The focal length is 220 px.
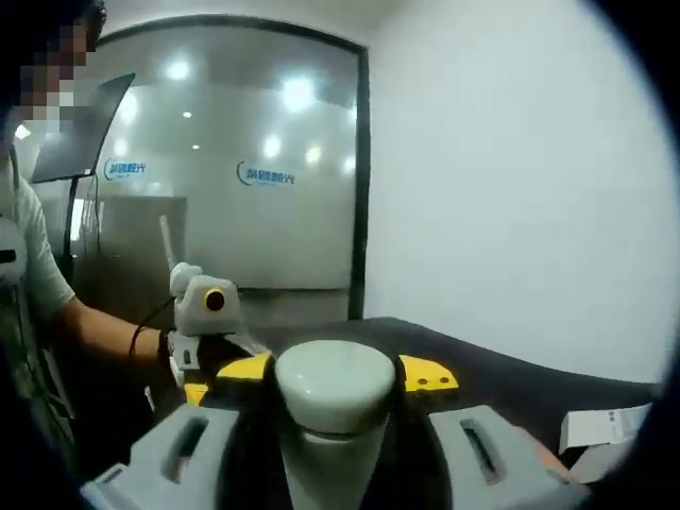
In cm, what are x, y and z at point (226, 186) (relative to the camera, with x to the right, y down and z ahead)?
(-44.3, -26.8, 77.4)

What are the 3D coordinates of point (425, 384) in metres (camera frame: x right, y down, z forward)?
(0.037, 0.056, 0.079)

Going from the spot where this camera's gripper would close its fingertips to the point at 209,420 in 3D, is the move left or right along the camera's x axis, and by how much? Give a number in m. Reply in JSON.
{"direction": "left", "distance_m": 0.054}

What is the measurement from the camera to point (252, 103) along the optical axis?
78.5 centimetres

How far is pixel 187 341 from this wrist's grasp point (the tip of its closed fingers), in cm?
17.8

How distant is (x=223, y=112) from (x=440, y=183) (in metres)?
0.921

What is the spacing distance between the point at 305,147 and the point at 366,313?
0.803 metres

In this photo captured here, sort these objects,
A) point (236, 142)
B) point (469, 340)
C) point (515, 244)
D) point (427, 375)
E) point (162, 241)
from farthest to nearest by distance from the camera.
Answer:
point (236, 142)
point (162, 241)
point (469, 340)
point (515, 244)
point (427, 375)

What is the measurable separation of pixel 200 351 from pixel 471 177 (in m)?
0.707

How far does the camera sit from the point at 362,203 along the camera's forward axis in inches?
39.85

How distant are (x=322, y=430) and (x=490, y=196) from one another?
624 mm

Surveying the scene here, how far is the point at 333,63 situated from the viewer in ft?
3.096

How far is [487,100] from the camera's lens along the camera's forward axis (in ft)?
1.444

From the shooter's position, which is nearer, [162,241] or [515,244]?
[515,244]

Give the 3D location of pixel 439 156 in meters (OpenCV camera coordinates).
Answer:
(0.332, -0.324, 0.639)

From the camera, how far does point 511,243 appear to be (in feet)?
1.416

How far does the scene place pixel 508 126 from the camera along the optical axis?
402 mm

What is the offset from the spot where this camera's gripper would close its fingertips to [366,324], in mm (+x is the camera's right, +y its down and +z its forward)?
(77, 177, 584)

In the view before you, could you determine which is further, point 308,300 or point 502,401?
point 308,300

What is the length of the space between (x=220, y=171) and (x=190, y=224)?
9.46 inches

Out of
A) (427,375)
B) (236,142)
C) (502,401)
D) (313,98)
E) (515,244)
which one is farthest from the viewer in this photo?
(313,98)

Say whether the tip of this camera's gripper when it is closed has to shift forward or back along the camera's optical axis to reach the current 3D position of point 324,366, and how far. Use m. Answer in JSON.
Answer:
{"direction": "back", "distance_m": 0.029}

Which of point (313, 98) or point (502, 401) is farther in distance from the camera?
point (313, 98)

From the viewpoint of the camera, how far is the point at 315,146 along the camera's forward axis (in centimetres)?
92.7

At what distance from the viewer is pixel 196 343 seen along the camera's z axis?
0.181 m

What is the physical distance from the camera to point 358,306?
40.13 inches

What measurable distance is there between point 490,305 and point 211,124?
1.181 metres
